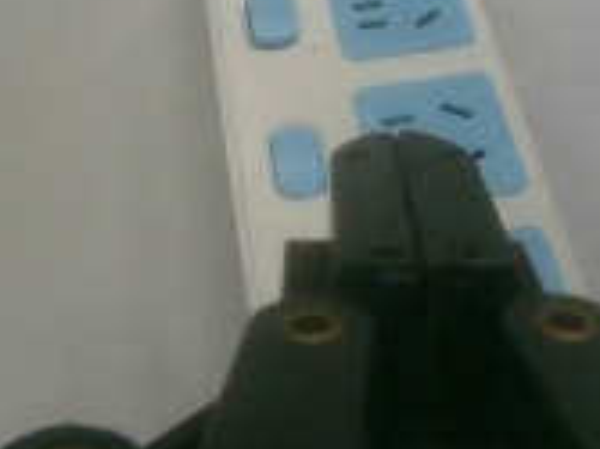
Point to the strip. x=357, y=52
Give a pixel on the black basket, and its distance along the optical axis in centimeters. I don't see the black basket anywhere in the frame.
